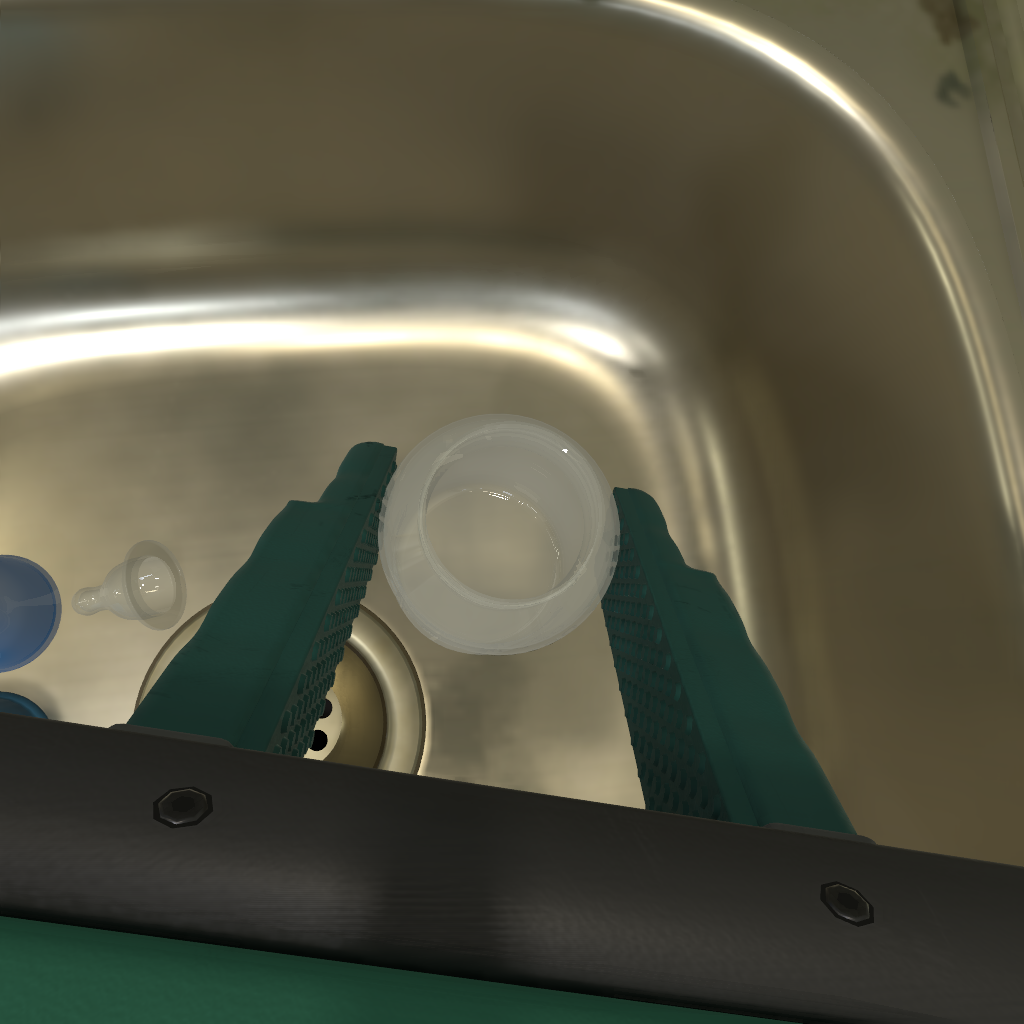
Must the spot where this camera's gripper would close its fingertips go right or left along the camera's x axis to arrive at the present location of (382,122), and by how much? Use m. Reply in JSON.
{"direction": "left", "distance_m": 0.040}

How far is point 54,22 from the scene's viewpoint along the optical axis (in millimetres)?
220

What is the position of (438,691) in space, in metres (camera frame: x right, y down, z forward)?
(-0.031, 0.075, 0.338)

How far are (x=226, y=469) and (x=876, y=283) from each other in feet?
0.842

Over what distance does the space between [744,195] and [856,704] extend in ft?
0.591

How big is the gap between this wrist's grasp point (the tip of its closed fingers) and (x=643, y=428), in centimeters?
17.0

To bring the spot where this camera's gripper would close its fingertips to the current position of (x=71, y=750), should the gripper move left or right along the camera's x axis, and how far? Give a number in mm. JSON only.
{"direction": "left", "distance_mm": 35}

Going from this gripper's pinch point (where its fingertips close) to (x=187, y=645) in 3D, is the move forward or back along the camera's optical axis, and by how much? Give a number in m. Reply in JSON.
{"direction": "back", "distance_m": 0.100}

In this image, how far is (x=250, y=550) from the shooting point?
1.113 ft

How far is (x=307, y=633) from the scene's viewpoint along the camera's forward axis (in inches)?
4.59

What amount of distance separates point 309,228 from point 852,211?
0.653 feet

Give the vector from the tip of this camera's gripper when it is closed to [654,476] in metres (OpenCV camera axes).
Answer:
(0.067, -0.015, 0.152)

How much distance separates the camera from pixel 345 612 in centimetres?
14.3

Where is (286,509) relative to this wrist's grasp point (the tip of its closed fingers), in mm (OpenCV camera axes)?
(-39, 0, -54)

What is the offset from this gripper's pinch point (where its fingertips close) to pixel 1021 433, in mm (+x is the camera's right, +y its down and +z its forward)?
(140, -20, 9)

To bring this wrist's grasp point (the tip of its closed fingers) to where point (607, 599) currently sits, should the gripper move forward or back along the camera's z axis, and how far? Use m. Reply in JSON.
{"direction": "back", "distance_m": 0.022}

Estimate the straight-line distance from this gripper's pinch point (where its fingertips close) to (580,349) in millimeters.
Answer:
174

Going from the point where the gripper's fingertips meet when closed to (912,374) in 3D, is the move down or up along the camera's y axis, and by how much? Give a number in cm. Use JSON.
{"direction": "up", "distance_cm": 4.1}

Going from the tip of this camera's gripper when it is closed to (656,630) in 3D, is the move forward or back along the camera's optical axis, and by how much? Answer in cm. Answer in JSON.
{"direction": "back", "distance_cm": 6.8}

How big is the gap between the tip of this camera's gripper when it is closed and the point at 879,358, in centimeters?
13.7
